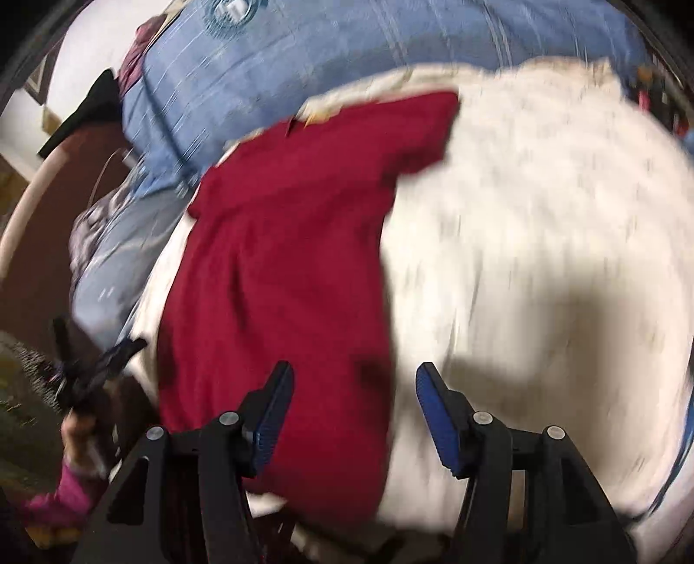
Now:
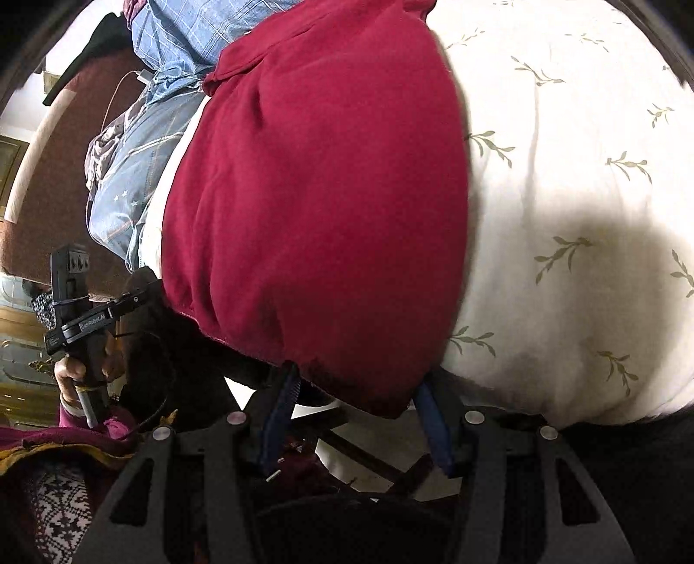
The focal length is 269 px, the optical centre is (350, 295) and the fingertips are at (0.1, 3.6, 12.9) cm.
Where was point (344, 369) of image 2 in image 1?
[313, 500]
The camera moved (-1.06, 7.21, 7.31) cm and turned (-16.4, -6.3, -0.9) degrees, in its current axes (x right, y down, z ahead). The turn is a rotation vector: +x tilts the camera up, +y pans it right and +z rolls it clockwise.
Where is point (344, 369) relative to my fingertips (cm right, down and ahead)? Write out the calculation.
Match in image 1: (313, 500)
Lens distortion: too large to triangulate
Depth by eye ≈ 11.0 cm
Right of the camera = (x - centre x) · depth / focal length = (344 - 350) · 11.0 / 269 = -0.2 cm
Down from the camera = (y - centre y) · depth / focal length = (369 - 295) · 11.0 / 269 = 3.0 cm
From the fingertips = (right, down, depth) - fingertips = (-0.2, 3.0, 11.0) - (0.1, 3.6, 12.9) = (-0.3, -0.6, -1.9) cm
Is that point where the fingertips would close? maybe
